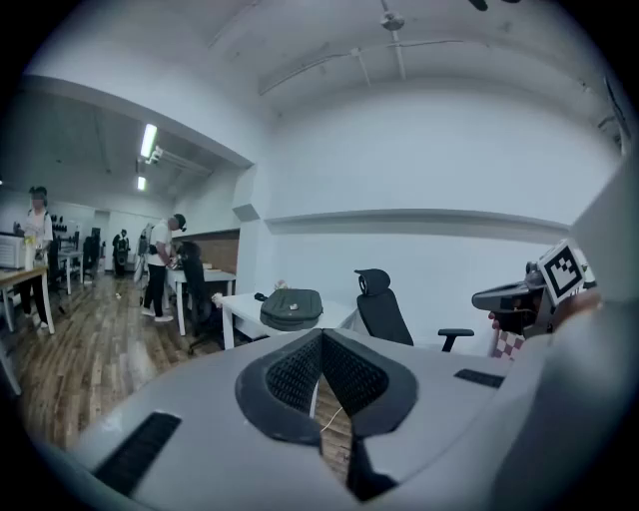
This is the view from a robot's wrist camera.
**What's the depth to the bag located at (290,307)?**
79.9 centimeters

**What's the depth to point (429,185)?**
87.1 centimeters

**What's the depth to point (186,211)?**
324.1 centimeters

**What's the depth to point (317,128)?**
135.6 centimeters

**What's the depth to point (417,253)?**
101.8 centimeters

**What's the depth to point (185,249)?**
109.9 centimeters

